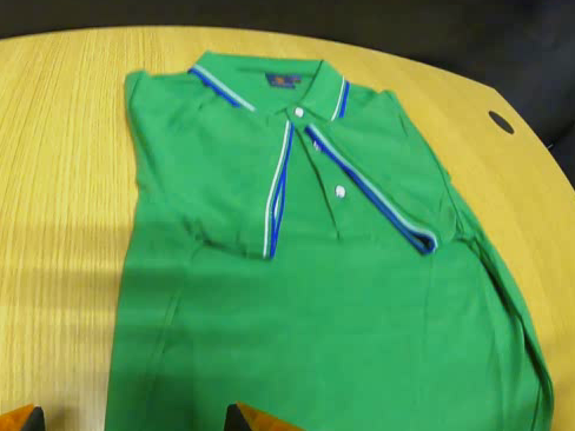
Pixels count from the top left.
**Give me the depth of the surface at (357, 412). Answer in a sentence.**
The distance from the camera to the surface at (357, 412) is 0.194 meters.

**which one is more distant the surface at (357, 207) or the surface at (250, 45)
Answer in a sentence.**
Of the two, the surface at (357, 207) and the surface at (250, 45), the farther is the surface at (250, 45).

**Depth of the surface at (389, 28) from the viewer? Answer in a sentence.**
Measured from the camera, the surface at (389, 28) is 0.491 meters away.

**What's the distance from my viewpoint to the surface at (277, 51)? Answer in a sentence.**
Looking through the camera, the surface at (277, 51) is about 0.439 meters away.

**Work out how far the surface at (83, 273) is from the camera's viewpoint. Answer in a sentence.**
Measured from the camera, the surface at (83, 273) is 0.196 meters away.

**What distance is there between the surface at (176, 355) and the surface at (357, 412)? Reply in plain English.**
Straight-line distance, the surface at (176, 355) to the surface at (357, 412): 0.116 meters.

